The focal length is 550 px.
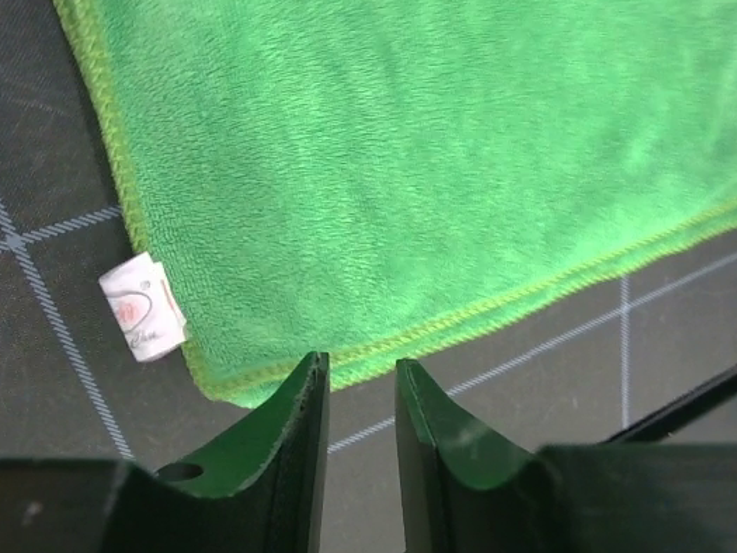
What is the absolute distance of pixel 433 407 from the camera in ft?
0.33

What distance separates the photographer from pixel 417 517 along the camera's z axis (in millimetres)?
78

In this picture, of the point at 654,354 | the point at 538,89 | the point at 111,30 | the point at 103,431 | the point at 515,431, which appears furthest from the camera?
the point at 654,354

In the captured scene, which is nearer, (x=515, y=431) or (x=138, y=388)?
(x=138, y=388)

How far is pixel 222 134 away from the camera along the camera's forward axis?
159 mm

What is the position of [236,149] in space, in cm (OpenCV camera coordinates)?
(-3.8, -3.7, 16.2)

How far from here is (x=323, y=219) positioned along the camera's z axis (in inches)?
7.10

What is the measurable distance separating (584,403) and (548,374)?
3.3 centimetres

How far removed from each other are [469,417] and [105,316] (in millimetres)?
116

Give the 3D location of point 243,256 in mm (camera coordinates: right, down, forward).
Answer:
(-39, -6, 172)

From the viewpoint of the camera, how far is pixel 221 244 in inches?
6.61

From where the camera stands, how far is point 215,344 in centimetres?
17.4

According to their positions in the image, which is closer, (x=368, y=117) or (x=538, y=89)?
(x=368, y=117)

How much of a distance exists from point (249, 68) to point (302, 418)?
0.351 feet

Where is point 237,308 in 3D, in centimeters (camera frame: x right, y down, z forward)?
(-4.2, 1.0, 17.6)

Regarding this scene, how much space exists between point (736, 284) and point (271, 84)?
257mm

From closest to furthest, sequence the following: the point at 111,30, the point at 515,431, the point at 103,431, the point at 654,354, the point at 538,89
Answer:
1. the point at 111,30
2. the point at 103,431
3. the point at 538,89
4. the point at 515,431
5. the point at 654,354

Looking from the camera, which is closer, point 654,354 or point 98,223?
point 98,223

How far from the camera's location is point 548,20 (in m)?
0.19

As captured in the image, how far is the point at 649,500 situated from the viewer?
3.1 cm

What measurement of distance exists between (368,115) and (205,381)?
3.85 inches

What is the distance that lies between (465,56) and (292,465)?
151 mm

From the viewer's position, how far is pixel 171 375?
17.5 cm
